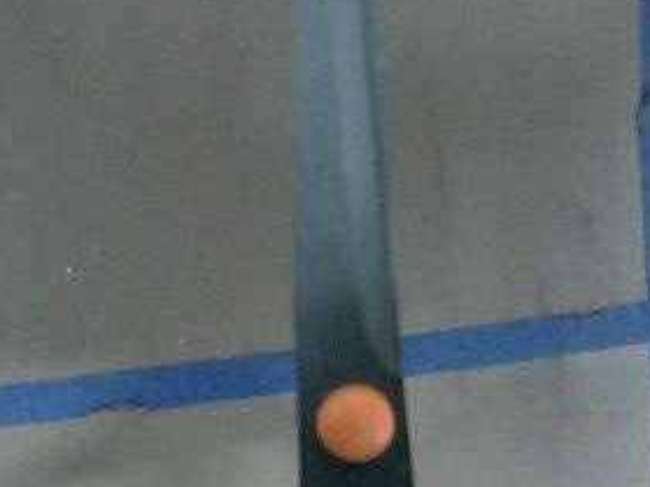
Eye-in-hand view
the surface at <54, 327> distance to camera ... 9.3 in
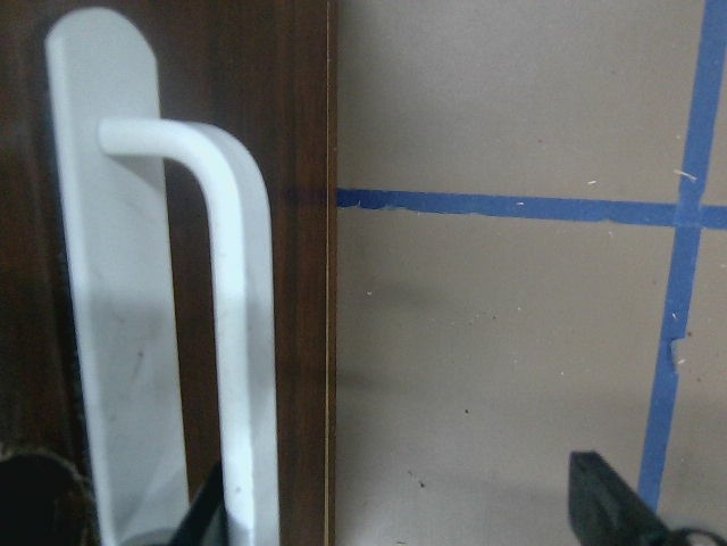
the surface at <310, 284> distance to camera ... 9.7 in
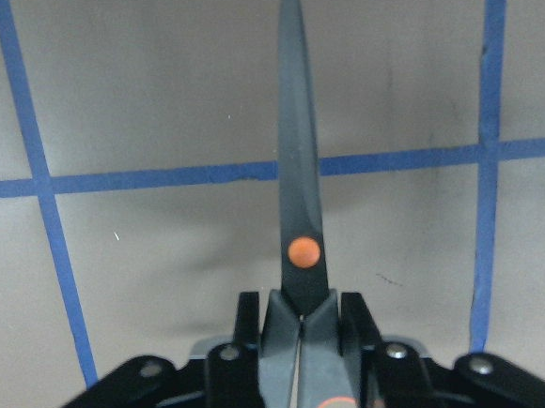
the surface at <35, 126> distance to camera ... 9.2 in
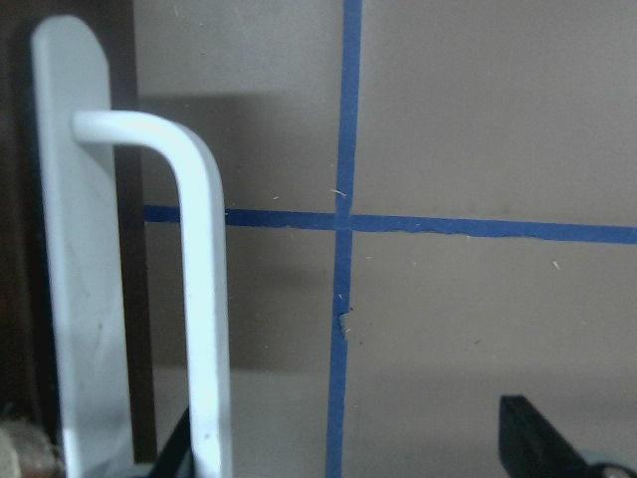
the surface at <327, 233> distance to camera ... 10.7 in
